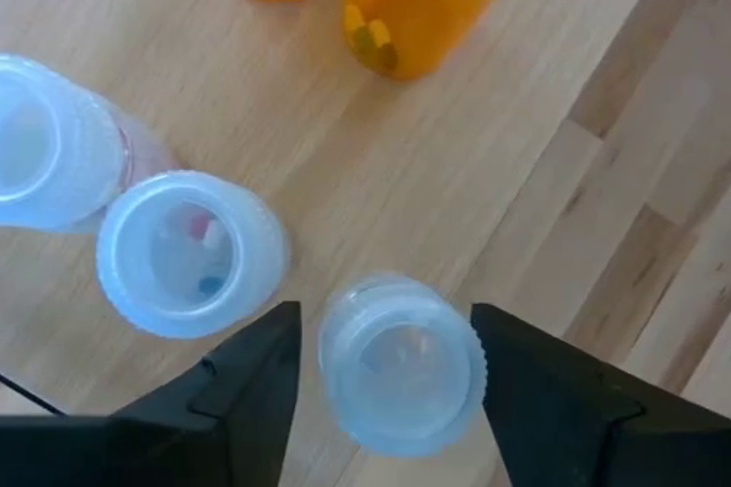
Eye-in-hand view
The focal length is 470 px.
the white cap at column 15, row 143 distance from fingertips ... 8.6 cm
